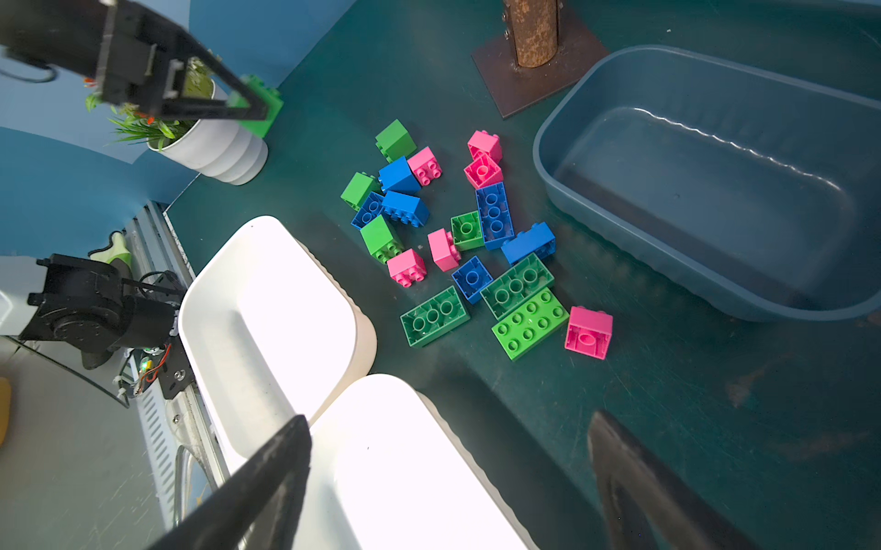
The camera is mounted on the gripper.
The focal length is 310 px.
Query: Which way do you shift the gripper sideways to narrow the gap between it and the small pink brick at x=588, y=335?
Result: right
Query: Is the tool center point of the end effector to the left of the blue brick at x=537, y=241? True or false?
Result: true
Query: Say whether the blue brick at x=537, y=241 appears up or down from the small pink brick at x=588, y=335 in the image.
Result: up
